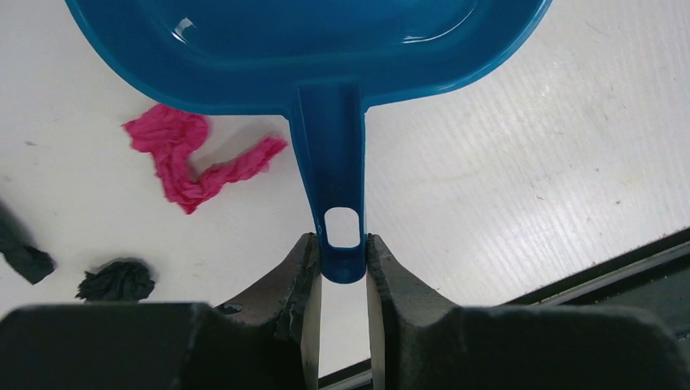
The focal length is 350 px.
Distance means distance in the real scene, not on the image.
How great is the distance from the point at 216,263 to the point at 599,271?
27.3 centimetres

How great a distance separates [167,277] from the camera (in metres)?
0.265

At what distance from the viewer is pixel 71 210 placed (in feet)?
0.797

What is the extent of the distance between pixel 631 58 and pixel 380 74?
163 mm

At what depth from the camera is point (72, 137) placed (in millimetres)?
219

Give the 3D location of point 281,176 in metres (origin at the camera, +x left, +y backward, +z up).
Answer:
(0.044, -0.224, 0.014)

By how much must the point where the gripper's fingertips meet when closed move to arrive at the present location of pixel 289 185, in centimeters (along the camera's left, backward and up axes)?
(3.7, -7.7, 2.7)

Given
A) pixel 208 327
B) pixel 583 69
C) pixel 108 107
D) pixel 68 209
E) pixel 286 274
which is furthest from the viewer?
pixel 68 209

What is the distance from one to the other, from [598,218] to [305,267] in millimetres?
214

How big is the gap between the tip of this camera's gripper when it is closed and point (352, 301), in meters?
0.130

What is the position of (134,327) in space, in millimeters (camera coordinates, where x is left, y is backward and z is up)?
(20, -32, -12)

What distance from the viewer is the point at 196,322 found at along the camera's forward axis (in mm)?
35

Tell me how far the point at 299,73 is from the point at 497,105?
0.135 metres

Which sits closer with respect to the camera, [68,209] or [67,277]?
[68,209]

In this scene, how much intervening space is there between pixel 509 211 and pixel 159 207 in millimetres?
233

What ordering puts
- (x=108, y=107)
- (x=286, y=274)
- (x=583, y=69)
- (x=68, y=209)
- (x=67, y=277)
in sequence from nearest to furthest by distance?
(x=286, y=274)
(x=583, y=69)
(x=108, y=107)
(x=68, y=209)
(x=67, y=277)

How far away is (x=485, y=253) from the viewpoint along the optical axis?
0.795 feet

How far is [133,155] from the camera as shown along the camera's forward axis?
0.223 m

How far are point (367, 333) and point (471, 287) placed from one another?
0.292ft

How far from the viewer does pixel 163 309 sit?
0.110ft

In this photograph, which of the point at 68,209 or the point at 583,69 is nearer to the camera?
the point at 583,69

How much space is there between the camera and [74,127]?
8.53 inches

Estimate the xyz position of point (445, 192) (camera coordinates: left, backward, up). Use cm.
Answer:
(-6.0, -22.4, 0.4)

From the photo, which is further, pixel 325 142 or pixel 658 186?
pixel 658 186

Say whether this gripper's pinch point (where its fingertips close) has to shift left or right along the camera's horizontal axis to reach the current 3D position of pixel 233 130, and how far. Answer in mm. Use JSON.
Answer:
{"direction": "left", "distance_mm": 68}

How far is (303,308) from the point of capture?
0.084m

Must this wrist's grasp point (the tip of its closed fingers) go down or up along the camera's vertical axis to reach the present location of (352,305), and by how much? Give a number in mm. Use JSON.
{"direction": "down", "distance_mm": 63}
